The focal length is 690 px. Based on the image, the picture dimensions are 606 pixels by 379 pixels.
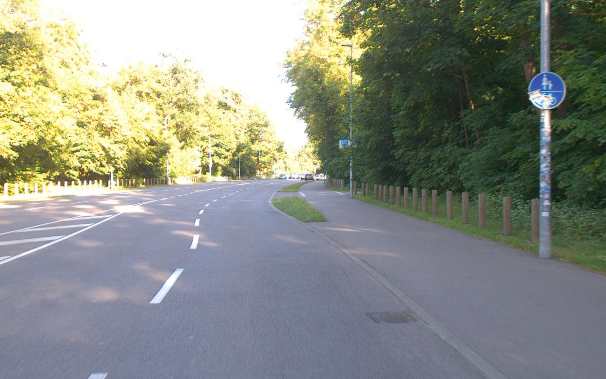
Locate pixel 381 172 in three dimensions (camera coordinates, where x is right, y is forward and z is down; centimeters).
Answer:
(438, 3885, -89)

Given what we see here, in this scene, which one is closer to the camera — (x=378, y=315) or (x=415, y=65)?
(x=378, y=315)

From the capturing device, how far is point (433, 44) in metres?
28.0

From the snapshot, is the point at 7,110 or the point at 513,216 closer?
the point at 513,216

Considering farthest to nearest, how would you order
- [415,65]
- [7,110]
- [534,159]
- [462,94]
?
[7,110], [462,94], [415,65], [534,159]

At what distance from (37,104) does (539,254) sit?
38.3 metres

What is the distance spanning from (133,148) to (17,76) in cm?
2614

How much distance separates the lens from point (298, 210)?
83.7ft

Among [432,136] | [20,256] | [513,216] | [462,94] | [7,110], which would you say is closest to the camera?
[20,256]

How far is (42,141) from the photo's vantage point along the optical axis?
4477 centimetres

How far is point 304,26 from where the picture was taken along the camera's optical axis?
6799 cm

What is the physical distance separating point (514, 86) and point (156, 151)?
54389 mm

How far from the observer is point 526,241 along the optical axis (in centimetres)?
1354

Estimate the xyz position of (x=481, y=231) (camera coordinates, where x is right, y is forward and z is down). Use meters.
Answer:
(4.16, 16.31, 0.92)

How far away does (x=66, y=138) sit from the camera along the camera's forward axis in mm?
49566

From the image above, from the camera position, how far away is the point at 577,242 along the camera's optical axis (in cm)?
1283

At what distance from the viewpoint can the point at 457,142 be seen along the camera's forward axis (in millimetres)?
28751

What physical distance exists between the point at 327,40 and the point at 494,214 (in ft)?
155

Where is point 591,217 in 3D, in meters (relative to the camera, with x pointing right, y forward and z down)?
(5.83, 14.23, 0.53)

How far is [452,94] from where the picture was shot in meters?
29.1

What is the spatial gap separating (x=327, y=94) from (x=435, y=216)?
38878 millimetres

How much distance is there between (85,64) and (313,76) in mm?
30473

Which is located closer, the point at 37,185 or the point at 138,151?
the point at 37,185
